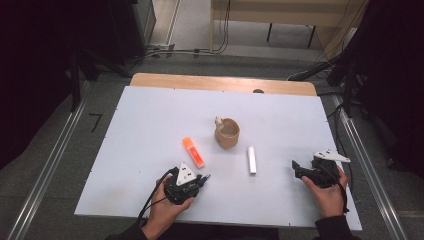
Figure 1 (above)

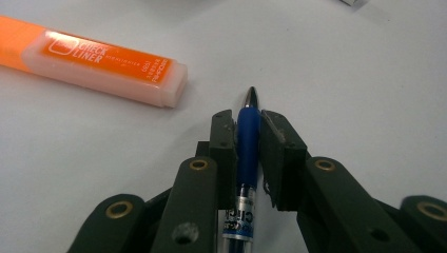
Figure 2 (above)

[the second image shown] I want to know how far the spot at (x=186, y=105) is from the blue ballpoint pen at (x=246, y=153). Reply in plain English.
Measured point to point, the spot at (x=186, y=105) and the blue ballpoint pen at (x=246, y=153) are 4.8 centimetres apart.
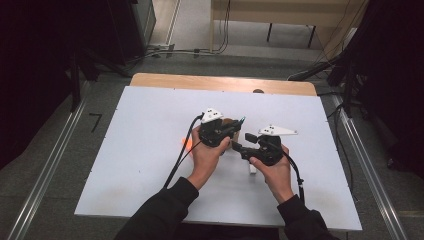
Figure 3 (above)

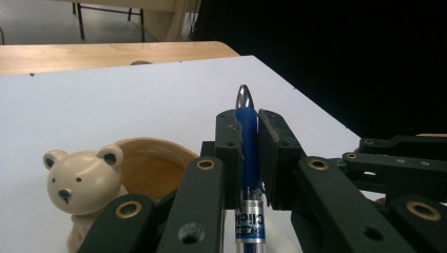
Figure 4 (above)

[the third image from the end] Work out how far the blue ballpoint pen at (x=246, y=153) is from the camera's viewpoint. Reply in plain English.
The blue ballpoint pen at (x=246, y=153) is at a depth of 9.1 centimetres.
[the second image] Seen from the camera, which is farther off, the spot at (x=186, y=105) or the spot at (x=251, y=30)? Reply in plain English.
From the camera's viewpoint, the farther of the spot at (x=186, y=105) and the spot at (x=251, y=30) is the spot at (x=251, y=30).
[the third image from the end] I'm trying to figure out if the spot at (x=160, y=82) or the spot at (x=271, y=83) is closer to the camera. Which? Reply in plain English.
Looking at the spot at (x=160, y=82) and the spot at (x=271, y=83), what sits nearer the lens is the spot at (x=160, y=82).
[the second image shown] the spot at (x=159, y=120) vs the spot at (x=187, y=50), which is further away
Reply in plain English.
Depth comparison of the spot at (x=159, y=120) and the spot at (x=187, y=50): the farther is the spot at (x=187, y=50).
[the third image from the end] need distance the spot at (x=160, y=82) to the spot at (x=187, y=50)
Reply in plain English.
The 3D distance between the spot at (x=160, y=82) and the spot at (x=187, y=50) comes to 4.3 centimetres.
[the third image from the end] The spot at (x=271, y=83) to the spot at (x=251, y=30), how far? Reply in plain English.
Between the spot at (x=271, y=83) and the spot at (x=251, y=30), the distance is 4.8 centimetres.
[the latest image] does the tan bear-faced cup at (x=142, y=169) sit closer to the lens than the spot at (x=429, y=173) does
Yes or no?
no
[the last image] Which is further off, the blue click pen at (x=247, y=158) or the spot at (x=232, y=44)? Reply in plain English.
From the camera's viewpoint, the farther of the blue click pen at (x=247, y=158) and the spot at (x=232, y=44) is the spot at (x=232, y=44).
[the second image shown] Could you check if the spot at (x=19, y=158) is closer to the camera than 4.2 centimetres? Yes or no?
no
